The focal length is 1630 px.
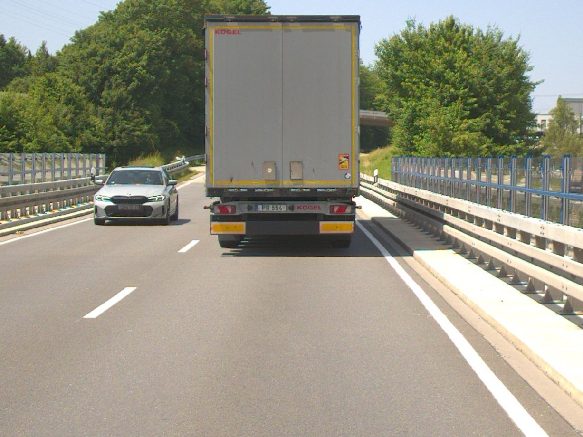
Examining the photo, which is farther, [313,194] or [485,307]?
[313,194]

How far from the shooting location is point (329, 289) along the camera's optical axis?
19.8 meters

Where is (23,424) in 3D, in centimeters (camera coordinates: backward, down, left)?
(-990, 123, 161)

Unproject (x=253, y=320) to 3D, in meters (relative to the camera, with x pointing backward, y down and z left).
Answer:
(-16.31, 1.01, 0.38)

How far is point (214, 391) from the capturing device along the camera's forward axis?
441 inches

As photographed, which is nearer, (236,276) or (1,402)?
(1,402)

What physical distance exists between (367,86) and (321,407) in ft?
52.5

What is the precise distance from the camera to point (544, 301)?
56.8 ft

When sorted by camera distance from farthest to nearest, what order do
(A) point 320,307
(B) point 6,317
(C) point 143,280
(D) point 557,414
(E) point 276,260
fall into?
(E) point 276,260 → (C) point 143,280 → (A) point 320,307 → (B) point 6,317 → (D) point 557,414

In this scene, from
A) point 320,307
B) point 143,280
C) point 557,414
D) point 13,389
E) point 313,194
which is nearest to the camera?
point 557,414

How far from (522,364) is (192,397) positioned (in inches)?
120

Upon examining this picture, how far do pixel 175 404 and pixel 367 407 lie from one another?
1253 millimetres

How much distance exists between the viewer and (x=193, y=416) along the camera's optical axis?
10176 millimetres

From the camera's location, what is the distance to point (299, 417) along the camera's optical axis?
33.4 ft

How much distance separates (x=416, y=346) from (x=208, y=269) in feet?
31.5

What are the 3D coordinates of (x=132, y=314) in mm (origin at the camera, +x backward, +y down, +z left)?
(-16702, 978, 1625)

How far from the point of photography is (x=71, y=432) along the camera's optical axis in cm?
968

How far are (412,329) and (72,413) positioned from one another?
5.73 meters

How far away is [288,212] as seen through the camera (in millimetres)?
27500

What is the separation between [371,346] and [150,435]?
14.9 feet

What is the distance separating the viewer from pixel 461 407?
10534mm

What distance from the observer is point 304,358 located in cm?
1305

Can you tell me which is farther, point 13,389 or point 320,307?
point 320,307
